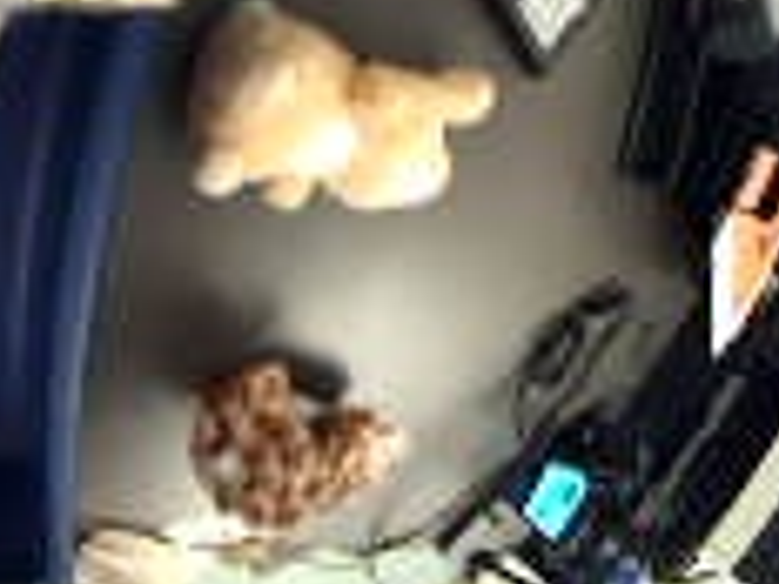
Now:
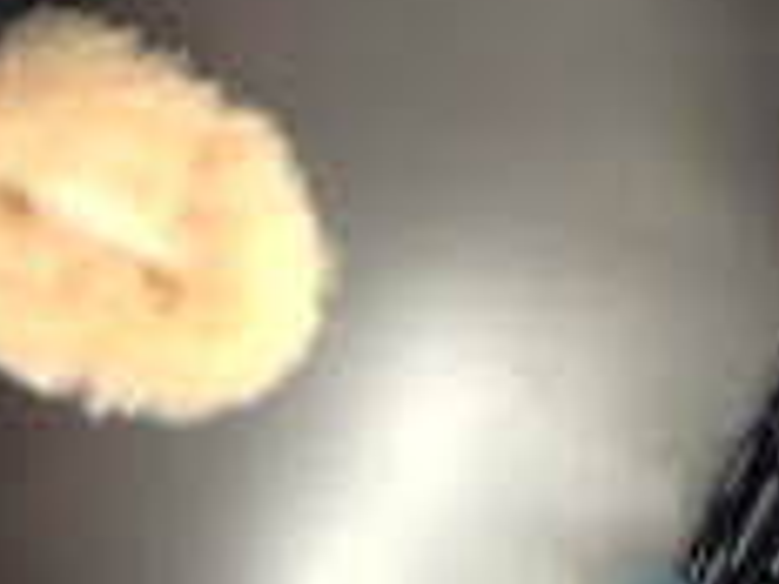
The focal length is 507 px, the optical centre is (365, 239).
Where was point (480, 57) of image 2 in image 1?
[476, 150]
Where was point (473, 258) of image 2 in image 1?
[462, 197]
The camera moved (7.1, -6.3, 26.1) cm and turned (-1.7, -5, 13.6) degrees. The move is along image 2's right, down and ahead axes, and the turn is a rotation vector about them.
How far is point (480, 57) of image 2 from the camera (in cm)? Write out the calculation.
Match in image 1: (476, 150)
Lens distortion: too large to triangulate
Estimated depth: about 8.1 cm
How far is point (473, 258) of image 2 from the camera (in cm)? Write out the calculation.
Match in image 1: (462, 197)
Lens distortion: small
Corrected for the turn = (462, 197) rotated by (1.7, 5, -13.6) degrees = (494, 153)
Disparity in y = 153 - 258 = -105 px
Pixels from centre = 153 - 239 = -86 px
Depth = (focal length * move down - pixels from centre * move ahead) / disparity = (507 * (-6.3) - (-86) * 26.1) / (-105) = (-3194.1 - (-2244.6)) / (-105) = -949.5 / (-105) = 9.0 cm
